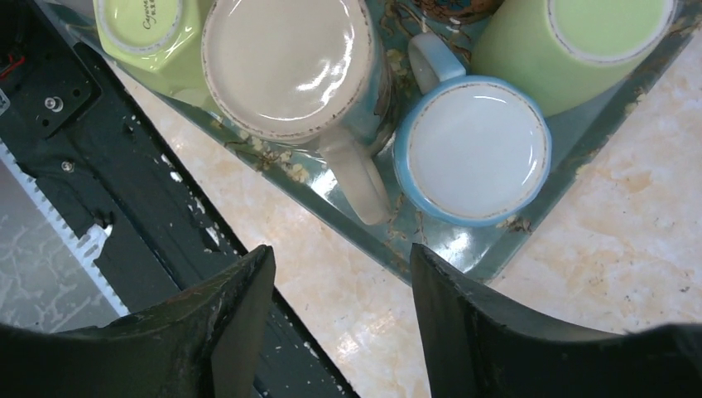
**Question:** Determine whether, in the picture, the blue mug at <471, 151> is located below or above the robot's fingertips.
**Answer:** above

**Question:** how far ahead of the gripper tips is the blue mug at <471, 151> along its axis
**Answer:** 6.0 centimeters

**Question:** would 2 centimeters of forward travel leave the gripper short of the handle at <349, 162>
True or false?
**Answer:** true

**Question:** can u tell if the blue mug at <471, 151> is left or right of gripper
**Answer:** right

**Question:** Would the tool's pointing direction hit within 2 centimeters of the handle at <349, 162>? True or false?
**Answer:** true

